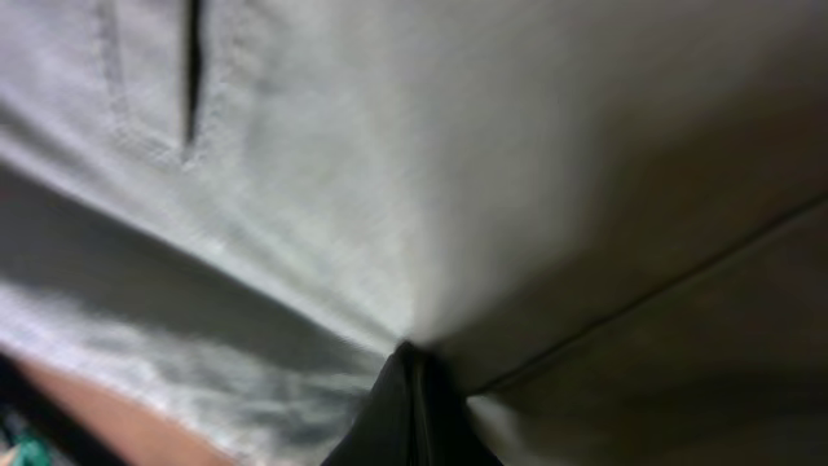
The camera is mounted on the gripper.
Would moving the gripper 25 mm in its pointing direction leave it still before the fabric near (387, 154)? Answer yes or no. Answer: no
lateral delta fingertips to the fabric near (387, 154)
Roughly is fine. Answer: left 4 mm
vertical offset of the fabric near (387, 154) from the tool axis in the end effector's frame? Roughly is fine. Answer: up 50 mm
